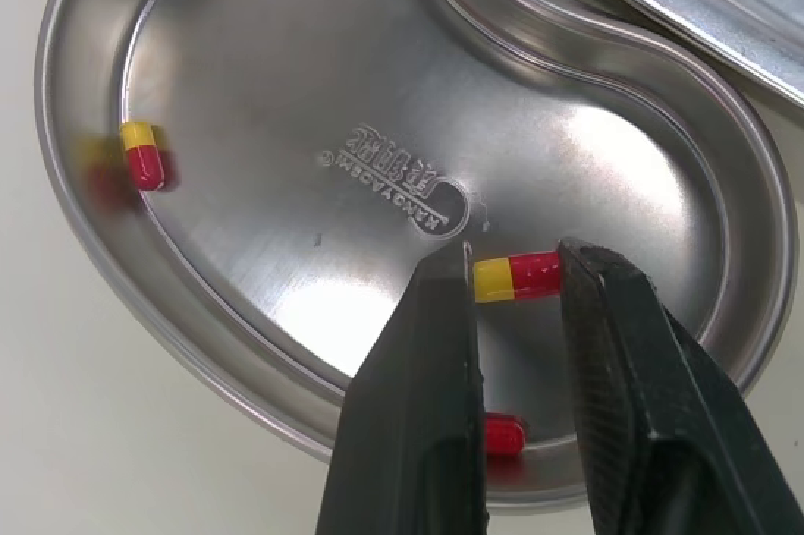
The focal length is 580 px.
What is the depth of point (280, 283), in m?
0.146
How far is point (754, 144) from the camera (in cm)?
11.9
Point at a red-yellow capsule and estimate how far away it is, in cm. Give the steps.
Pixel: (145, 166)
Endpoints: (135, 121), (151, 190)
Size in pixels = sqrt((151 - 135)^2 + (190 - 121)^2) = 71 px
Physical size ≈ 1.8 cm
Distance from the camera = focal length * physical size / size in pixels = 580 * 1.8 / 71 = 14.7 cm
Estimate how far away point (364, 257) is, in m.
0.146
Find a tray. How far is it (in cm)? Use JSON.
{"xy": [364, 94], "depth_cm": 15.1}
